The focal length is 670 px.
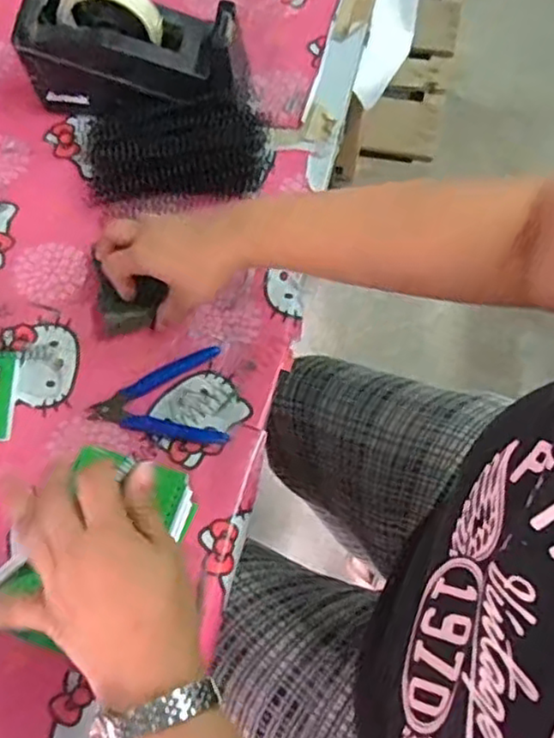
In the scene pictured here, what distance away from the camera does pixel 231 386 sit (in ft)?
1.902

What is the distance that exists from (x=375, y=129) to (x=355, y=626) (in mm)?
1102

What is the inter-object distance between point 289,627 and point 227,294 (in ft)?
0.968

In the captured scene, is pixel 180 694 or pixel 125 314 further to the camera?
pixel 125 314

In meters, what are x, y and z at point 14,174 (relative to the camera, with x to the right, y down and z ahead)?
(-0.258, -0.190, 0.668)

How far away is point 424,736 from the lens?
27.5cm

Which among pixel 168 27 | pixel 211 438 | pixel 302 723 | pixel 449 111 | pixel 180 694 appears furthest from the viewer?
pixel 449 111

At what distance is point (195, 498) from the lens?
551 mm

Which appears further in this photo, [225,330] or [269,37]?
[269,37]

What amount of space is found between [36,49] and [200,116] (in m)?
0.153

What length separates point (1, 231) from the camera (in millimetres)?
644

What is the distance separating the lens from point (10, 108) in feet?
2.277

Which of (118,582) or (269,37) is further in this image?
(269,37)

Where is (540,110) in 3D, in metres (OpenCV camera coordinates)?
(0.581, -0.569, 1.492)

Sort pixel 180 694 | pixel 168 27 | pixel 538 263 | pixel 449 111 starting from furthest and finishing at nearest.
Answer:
pixel 449 111
pixel 168 27
pixel 538 263
pixel 180 694

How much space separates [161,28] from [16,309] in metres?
0.285

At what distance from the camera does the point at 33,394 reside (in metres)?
0.585

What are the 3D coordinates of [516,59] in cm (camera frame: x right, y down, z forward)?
(54.2, -69.9, 153.6)

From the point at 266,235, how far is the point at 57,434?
25.3cm

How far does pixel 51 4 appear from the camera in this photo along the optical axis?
61.7 cm

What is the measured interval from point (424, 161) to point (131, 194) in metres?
0.920

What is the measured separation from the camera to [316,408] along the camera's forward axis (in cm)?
68.8

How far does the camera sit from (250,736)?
51.0 cm
